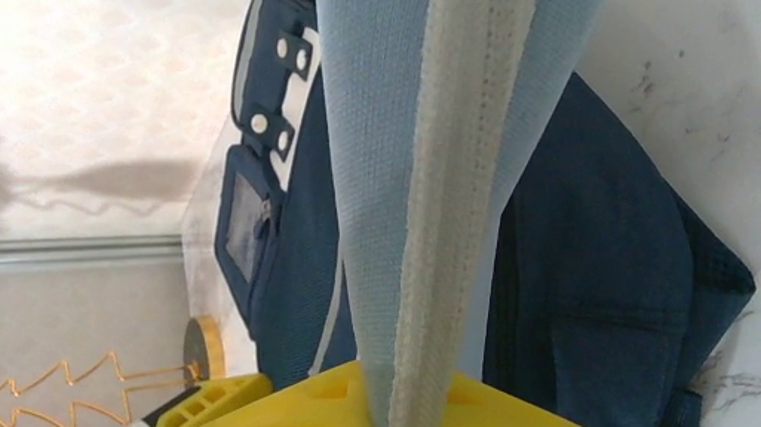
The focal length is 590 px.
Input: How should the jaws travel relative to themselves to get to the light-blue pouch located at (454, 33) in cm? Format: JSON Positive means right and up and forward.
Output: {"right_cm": 0.5, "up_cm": 6.0, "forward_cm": -1.4}
